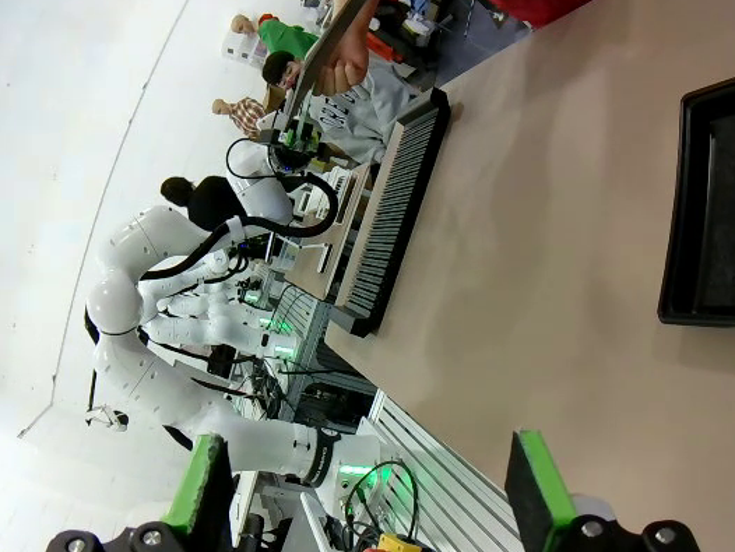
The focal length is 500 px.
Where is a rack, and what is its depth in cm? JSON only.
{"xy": [393, 206], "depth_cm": 96.8}
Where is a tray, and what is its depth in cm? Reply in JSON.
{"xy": [678, 206], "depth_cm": 31.3}
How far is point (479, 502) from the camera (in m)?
0.699
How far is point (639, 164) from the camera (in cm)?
39.9
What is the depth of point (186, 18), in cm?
452.0
